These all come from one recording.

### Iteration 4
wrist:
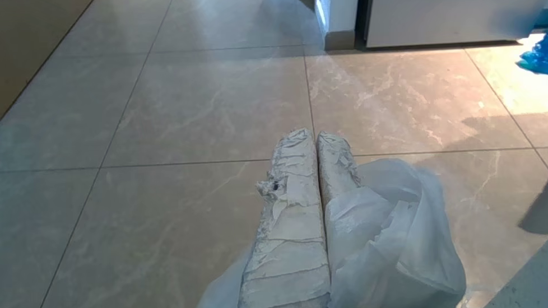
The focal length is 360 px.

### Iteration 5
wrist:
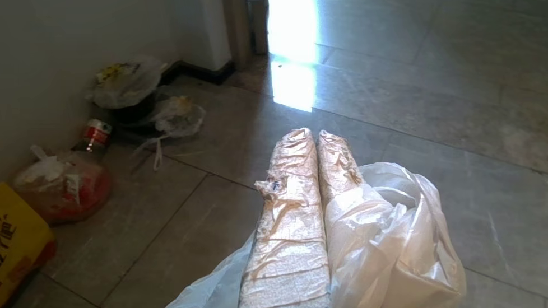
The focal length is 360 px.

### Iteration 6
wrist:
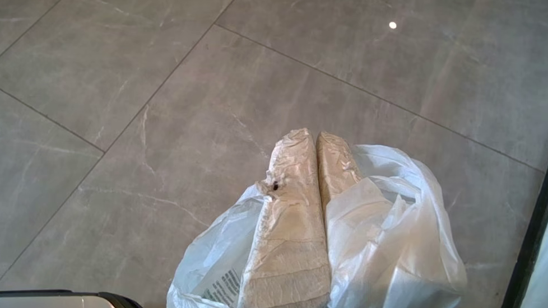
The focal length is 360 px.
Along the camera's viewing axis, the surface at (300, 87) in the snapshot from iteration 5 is four feet out.
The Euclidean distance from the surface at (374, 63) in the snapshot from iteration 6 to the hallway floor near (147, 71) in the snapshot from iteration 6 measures two feet.
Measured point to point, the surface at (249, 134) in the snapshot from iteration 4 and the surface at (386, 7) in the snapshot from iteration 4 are two feet apart.
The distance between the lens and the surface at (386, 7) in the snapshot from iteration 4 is four feet.
